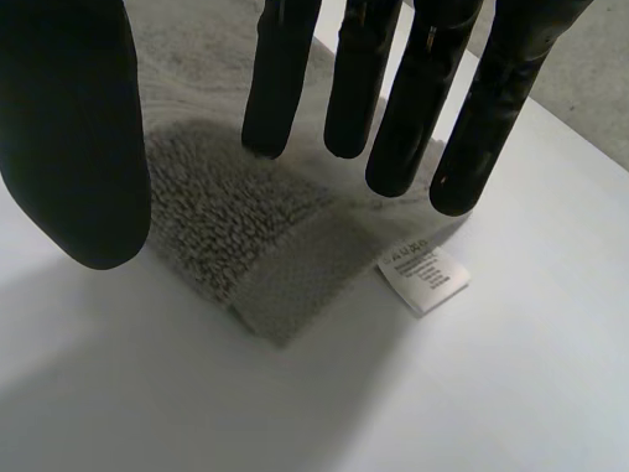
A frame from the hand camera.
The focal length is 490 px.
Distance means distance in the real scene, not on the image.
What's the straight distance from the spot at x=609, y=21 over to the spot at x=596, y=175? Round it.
8 in
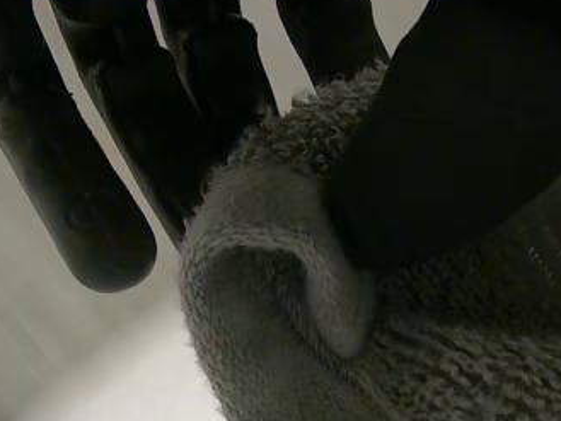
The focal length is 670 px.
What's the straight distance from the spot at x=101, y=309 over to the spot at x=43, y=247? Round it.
3 in
